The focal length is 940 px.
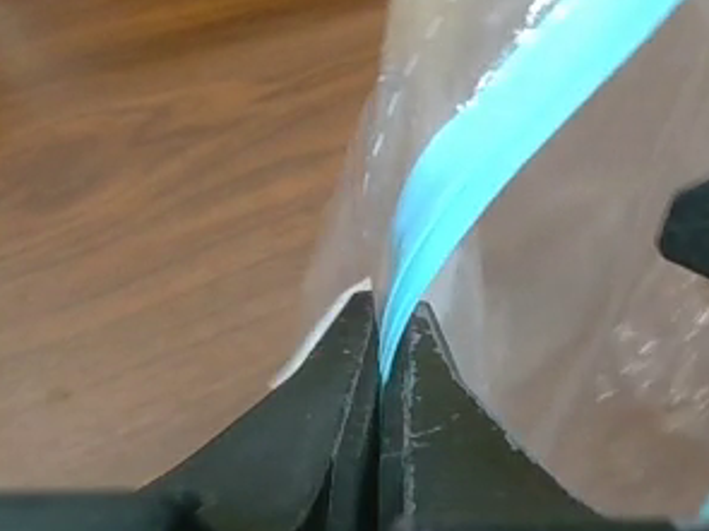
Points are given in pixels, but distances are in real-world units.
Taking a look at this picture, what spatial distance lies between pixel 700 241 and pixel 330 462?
97 mm

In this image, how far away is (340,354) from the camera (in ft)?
0.399

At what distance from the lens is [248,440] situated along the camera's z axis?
0.310 ft

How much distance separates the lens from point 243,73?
0.418 m

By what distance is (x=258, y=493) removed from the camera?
8.2cm

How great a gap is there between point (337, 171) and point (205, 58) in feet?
0.261

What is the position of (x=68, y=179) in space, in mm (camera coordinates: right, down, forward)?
(-121, -37, 409)

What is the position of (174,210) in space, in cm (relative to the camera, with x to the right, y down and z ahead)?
(-7.6, -2.4, 40.5)

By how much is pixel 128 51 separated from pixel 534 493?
0.376m

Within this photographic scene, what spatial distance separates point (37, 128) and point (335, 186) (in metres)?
0.131

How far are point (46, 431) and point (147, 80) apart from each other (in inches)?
5.98

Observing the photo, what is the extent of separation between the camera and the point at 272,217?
0.404 metres

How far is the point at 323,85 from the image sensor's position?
0.417 m

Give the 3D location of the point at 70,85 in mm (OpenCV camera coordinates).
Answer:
(-124, -79, 418)

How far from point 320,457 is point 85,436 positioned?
0.317 m

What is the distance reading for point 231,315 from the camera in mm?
396

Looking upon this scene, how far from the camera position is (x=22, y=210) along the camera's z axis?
406 mm

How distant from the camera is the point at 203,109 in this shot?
415 mm
